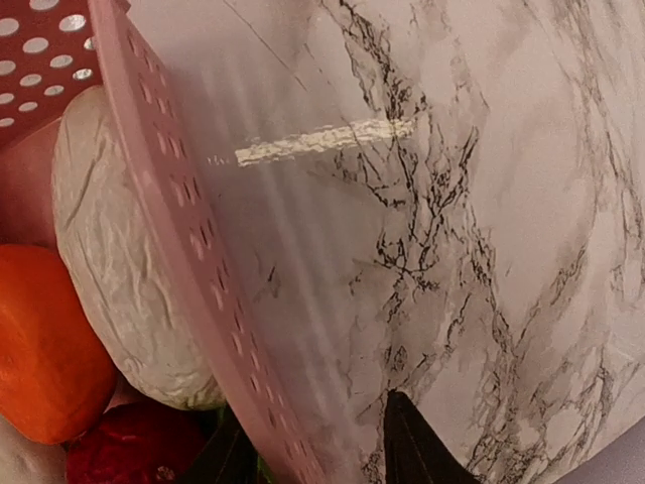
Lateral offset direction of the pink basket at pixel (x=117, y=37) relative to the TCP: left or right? left
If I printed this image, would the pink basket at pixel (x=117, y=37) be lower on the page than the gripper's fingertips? no
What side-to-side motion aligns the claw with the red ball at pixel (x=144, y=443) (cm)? left 6.2
